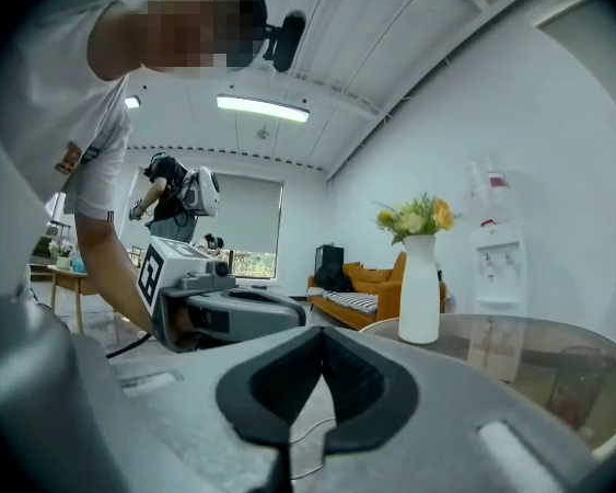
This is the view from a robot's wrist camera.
camera-to-spot at pixel <333, 123> distance - 2.3 m
the spot at pixel <458, 286> depth (from camera) - 1.0 m
the spot at pixel <322, 213> observed depth - 3.6 m
sensor-to-white vase at <418, 291> distance - 0.3 m
camera range to the spot at pixel <216, 229> - 3.1 m
